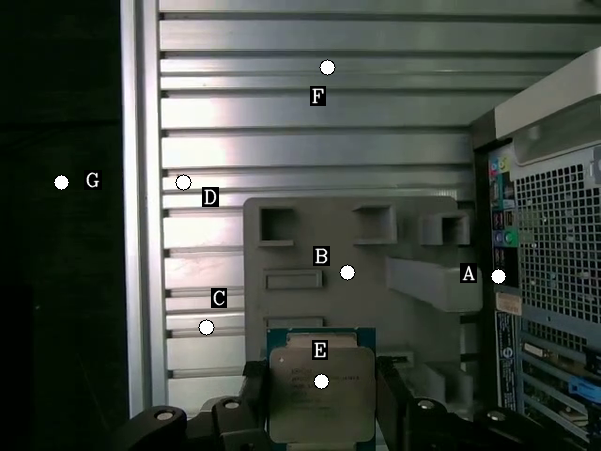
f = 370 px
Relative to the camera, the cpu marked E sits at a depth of 148 mm.
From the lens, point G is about 1170 mm away.
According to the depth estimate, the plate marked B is 372 mm from the camera.
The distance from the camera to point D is 373 mm.
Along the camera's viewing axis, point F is 384 mm out.
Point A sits 364 mm from the camera.
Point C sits 370 mm from the camera.
